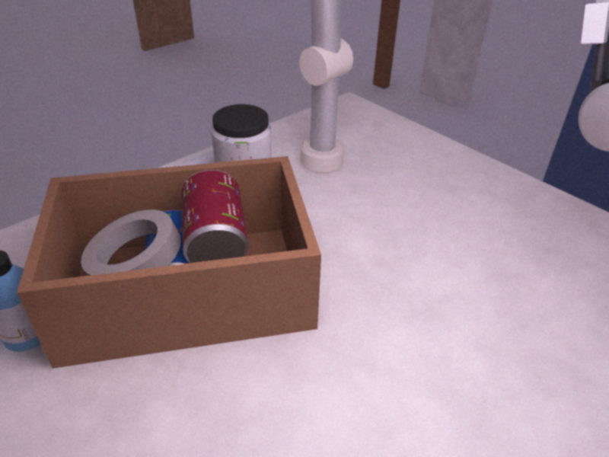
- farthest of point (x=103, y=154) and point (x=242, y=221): point (x=103, y=154)
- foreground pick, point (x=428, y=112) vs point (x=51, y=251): point (x=51, y=251)
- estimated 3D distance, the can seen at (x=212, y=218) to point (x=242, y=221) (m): 0.041
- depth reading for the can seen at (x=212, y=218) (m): 0.587
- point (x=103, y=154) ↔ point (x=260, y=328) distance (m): 1.768
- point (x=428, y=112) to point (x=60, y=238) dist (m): 2.127
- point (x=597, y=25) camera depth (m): 0.539
